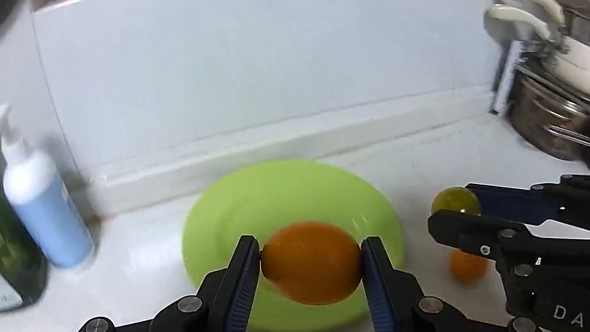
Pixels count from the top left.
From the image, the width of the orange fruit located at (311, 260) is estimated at 36 millimetres.
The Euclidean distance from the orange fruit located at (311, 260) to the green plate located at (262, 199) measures 264 millimetres.
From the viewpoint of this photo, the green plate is 363 millimetres away.
